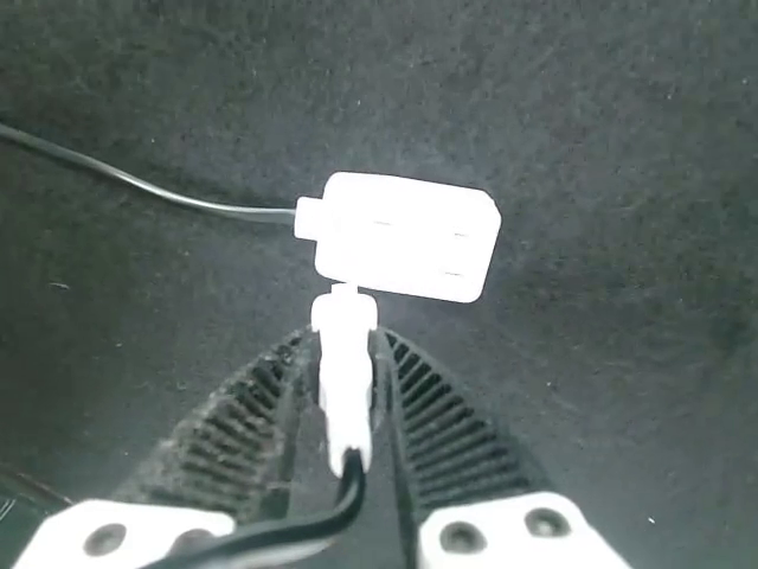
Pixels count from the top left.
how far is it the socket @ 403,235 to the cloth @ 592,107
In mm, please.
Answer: 63 millimeters
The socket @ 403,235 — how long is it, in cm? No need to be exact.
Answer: 6 centimeters
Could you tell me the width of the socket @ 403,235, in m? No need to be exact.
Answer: 0.03 meters
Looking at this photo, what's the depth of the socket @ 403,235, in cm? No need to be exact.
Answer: 15 centimeters
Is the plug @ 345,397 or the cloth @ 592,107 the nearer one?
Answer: the plug
